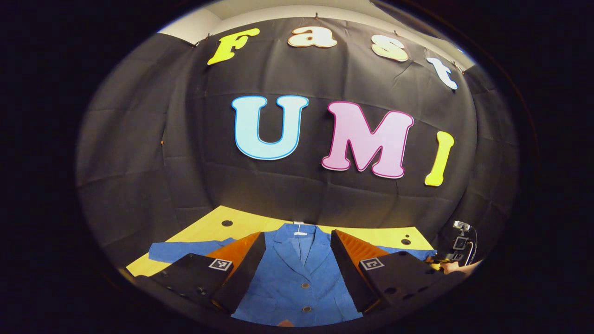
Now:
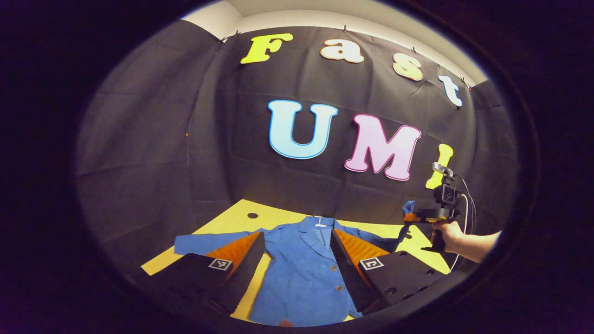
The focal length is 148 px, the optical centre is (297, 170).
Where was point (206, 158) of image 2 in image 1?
[181, 165]
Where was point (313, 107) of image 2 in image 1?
[279, 100]
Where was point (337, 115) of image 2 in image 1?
[308, 106]
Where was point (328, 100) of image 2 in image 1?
[298, 91]
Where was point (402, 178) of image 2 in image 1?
[395, 175]
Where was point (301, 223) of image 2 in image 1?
[278, 232]
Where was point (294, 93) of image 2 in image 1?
[259, 88]
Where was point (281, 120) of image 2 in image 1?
[245, 118]
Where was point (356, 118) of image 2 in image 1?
[331, 106]
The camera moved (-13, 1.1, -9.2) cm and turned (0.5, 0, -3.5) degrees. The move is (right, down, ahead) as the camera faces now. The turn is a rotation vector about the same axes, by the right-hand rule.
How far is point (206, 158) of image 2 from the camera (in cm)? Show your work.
In image 1: (181, 165)
Lens distortion: too large to triangulate
Depth: about 77.1 cm
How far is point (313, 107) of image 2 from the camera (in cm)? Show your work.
In image 1: (279, 100)
Lens distortion: too large to triangulate
Depth: about 65.0 cm
